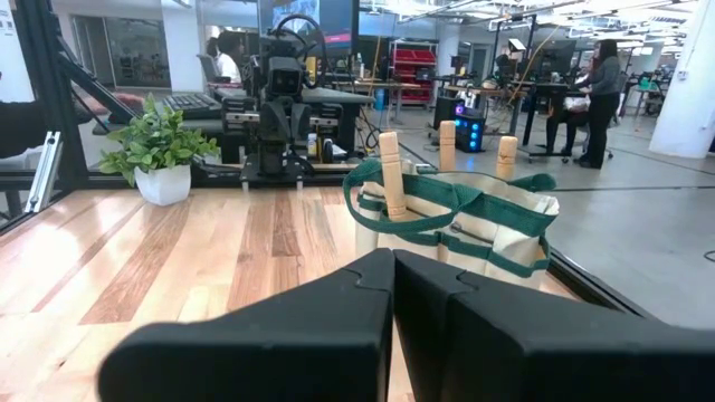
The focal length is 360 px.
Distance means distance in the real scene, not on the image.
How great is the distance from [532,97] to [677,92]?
1.852 meters

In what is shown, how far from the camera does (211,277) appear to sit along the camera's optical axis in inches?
16.91

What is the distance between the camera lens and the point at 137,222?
560mm

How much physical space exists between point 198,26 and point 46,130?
4.264 m

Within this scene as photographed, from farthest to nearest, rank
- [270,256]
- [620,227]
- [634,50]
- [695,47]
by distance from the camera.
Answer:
[634,50] → [695,47] → [620,227] → [270,256]

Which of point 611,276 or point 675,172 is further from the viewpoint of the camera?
point 675,172

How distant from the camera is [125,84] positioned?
14.131ft

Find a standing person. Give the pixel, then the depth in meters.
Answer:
(603, 94), 4.208 meters

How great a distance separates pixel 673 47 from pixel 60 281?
6717mm

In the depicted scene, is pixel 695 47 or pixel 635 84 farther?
pixel 635 84

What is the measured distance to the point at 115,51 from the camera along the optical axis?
420.2cm

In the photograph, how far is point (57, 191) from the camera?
0.643 metres

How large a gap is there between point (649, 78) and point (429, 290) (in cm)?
662.4

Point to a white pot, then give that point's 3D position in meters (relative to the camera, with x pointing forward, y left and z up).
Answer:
(163,184), at (0.609, 0.328, 0.032)

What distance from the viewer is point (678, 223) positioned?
10.609ft

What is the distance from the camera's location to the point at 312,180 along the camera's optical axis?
2.511 ft

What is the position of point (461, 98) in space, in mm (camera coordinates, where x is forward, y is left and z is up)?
(5221, -1502, 1517)

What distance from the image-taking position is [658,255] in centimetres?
266.2

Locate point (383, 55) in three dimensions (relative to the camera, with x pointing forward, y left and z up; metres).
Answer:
(5.118, -0.366, 2.104)
